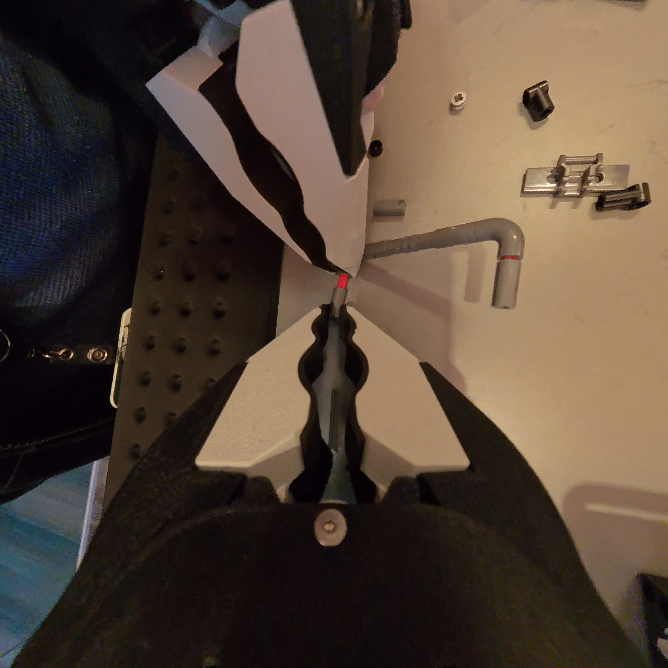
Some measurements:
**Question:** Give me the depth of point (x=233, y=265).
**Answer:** 6.3 in.

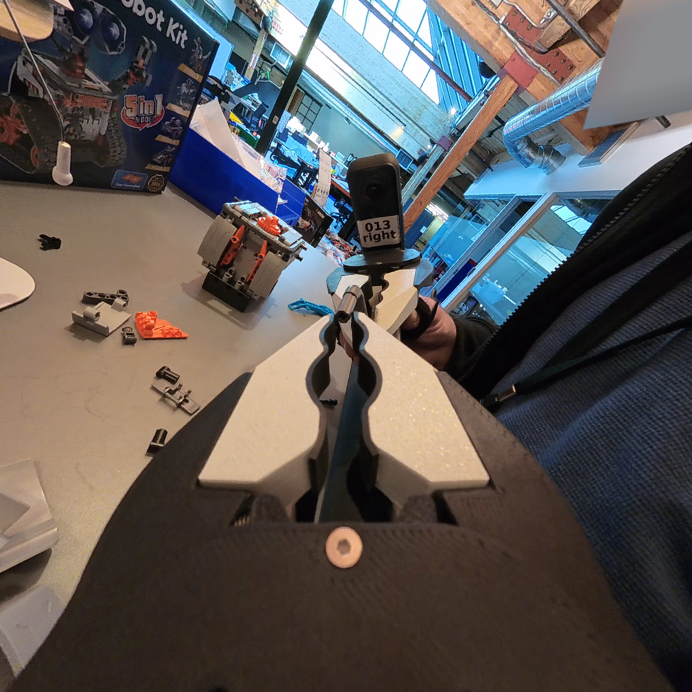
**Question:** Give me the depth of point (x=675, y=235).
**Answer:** 8.5 in.

